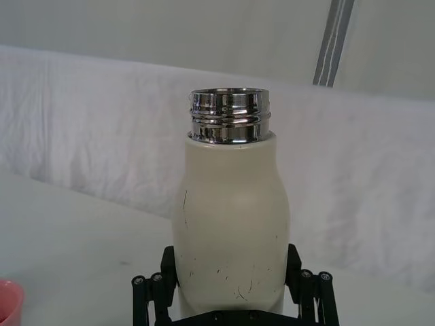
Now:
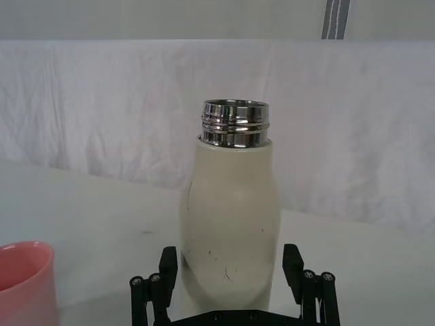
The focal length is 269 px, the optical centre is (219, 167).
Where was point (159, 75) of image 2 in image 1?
[153, 100]
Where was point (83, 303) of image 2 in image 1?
out of view
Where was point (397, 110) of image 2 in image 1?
[379, 160]
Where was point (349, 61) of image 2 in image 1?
[338, 109]
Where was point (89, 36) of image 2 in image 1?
[86, 47]
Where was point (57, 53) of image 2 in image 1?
[52, 65]
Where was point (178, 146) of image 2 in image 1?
[165, 170]
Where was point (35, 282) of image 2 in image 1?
out of view
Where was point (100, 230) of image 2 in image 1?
[77, 257]
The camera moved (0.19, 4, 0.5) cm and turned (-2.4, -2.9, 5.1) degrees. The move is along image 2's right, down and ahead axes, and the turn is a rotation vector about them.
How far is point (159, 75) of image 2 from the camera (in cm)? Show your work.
Same point in image 1: (153, 100)
Lens distortion: small
Without the rotation = (153, 100) rotated by (2.4, 2.9, -5.1) degrees = (160, 94)
Shift in y = 94 - 75 = 19 px
Pixels from centre = 94 - 167 = -73 px
Depth = (focal length * move down - pixels from centre * move ahead) / shift = (269 * 4 - (-73) * 0.5) / 19 = (1076 - (-36.5)) / 19 = 1112.5 / 19 = 58.6 cm
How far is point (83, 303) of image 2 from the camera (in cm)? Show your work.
Same point in image 1: out of view, so can't triangulate
Estimated depth ~ 29.2 cm
